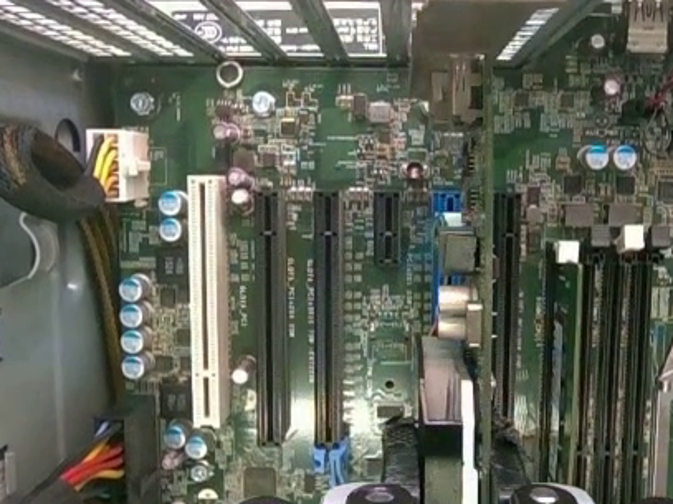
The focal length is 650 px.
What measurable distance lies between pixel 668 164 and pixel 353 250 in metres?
0.115

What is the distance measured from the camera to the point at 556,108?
0.217 m

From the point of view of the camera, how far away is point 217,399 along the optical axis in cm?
22.8

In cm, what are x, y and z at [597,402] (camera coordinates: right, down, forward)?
(9.4, 5.4, 22.6)

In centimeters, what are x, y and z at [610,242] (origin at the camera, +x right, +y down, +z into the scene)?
(9.3, -0.3, 21.1)

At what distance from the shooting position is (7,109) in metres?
0.187

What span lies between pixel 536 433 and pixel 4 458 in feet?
0.551

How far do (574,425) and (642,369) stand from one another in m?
0.032

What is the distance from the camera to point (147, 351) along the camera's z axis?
0.784 ft

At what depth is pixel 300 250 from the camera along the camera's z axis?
23.2 centimetres

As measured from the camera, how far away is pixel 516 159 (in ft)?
0.724

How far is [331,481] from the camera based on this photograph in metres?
0.235

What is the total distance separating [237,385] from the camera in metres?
0.238

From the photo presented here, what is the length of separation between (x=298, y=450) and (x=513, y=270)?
101mm

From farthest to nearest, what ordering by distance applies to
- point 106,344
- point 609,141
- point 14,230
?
point 106,344
point 609,141
point 14,230

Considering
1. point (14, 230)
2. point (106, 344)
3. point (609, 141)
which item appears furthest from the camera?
point (106, 344)

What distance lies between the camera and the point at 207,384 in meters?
0.229

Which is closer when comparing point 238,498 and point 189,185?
point 189,185

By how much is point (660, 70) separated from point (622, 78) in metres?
0.014

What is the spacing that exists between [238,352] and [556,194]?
4.93 inches

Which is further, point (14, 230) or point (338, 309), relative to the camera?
point (338, 309)

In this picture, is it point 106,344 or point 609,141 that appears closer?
point 609,141

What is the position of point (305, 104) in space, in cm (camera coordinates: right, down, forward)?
(-1.0, -5.1, 22.7)
